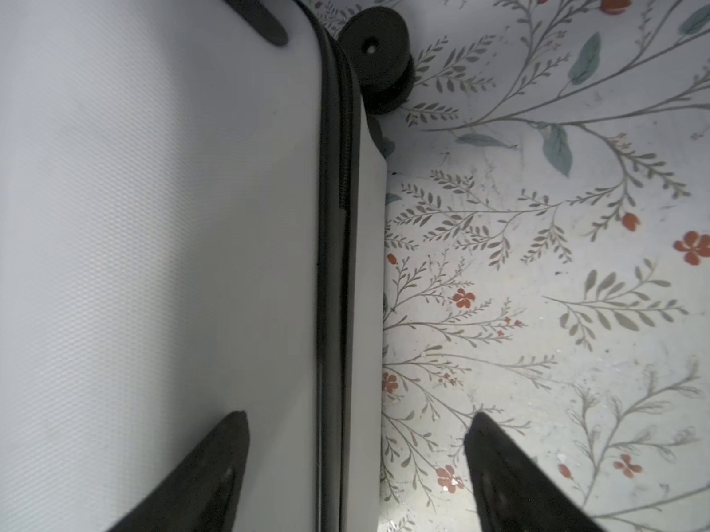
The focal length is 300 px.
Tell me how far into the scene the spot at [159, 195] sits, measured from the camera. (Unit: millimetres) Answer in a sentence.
The spot at [159, 195] is at a depth of 79 millimetres.
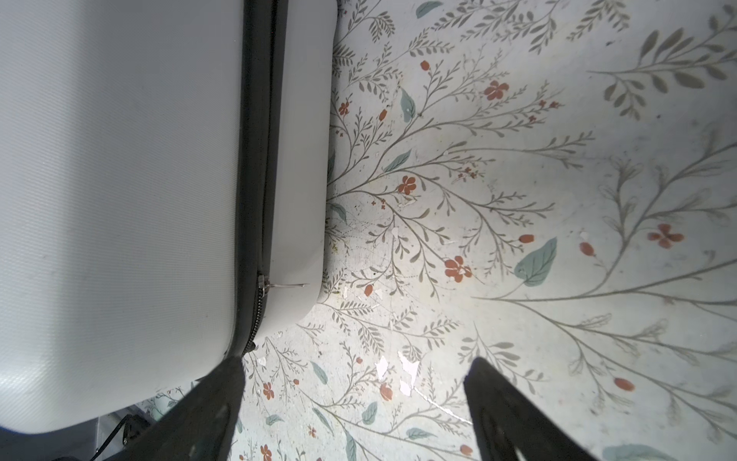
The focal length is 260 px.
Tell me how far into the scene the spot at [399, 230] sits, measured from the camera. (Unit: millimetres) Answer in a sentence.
The spot at [399, 230] is at a depth of 224 millimetres.
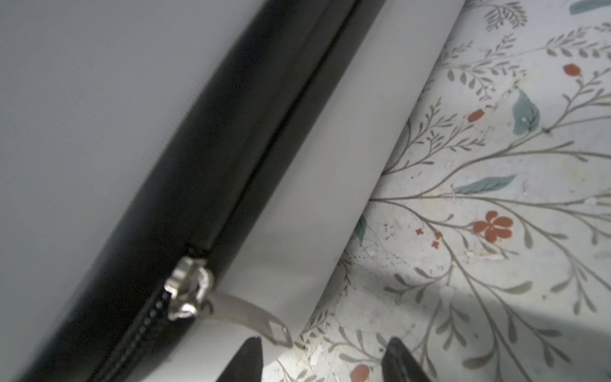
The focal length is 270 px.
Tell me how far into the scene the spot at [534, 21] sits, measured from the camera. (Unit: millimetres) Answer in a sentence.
The spot at [534, 21] is at a depth of 167 millimetres.
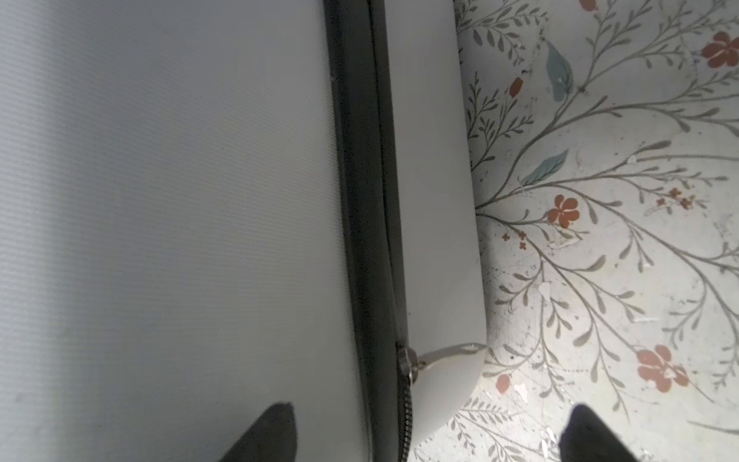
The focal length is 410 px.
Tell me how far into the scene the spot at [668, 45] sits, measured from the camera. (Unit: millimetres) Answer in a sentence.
The spot at [668, 45] is at a depth of 153 millimetres.
